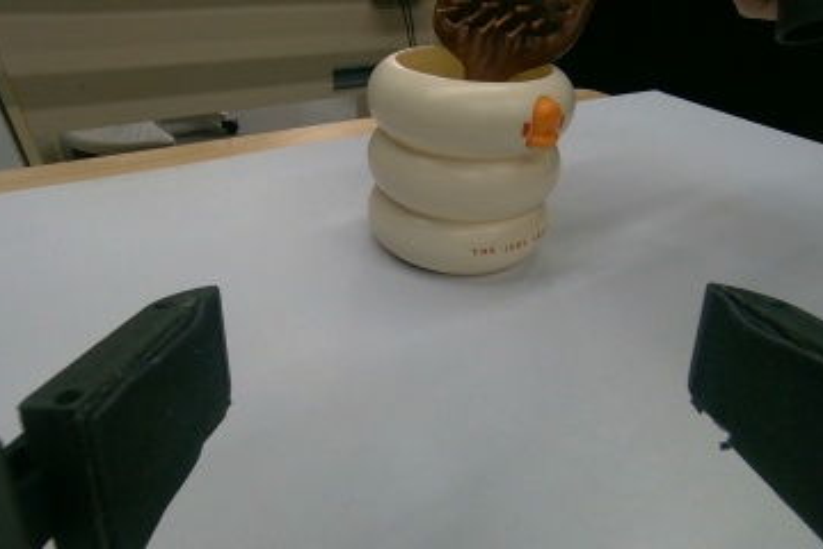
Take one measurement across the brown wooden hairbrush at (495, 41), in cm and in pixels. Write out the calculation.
Real size ≈ 6.7 cm
Edge pixels: (442, 41), (574, 41)
Size in pixels = 574 - 442 = 132 px
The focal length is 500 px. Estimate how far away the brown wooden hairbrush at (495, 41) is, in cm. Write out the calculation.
Depth = focal length × real size / size in pixels = 500 × 6.7 / 132 = 25.4 cm
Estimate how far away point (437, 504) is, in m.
0.162
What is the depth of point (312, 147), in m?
0.407
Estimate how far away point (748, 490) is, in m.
0.170
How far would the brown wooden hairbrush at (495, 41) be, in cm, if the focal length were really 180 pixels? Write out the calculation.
Depth = focal length × real size / size in pixels = 180 × 6.7 / 132 = 9.1 cm
